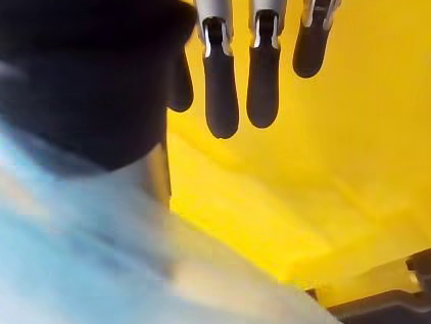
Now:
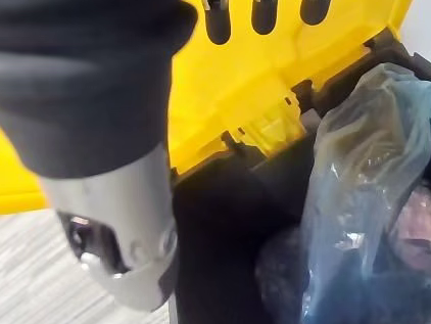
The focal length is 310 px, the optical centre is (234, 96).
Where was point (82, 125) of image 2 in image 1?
on the gripper
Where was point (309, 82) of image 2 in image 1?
out of view
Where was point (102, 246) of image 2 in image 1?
on the gripper
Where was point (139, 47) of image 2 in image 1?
on the gripper
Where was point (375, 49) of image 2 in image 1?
out of view
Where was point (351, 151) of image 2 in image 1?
out of view
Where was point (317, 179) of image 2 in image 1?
out of view
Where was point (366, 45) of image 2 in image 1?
out of view
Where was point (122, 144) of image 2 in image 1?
on the gripper
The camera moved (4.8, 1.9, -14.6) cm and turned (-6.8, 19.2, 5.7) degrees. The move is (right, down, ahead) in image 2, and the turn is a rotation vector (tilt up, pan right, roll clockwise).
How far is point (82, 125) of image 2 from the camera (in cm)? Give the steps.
Match in image 1: it moves with the camera, so can't triangulate
Estimated depth ≈ 5.2 cm
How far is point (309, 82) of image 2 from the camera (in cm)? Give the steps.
Match in image 1: out of view, so can't triangulate
Estimated depth ≈ 37.6 cm
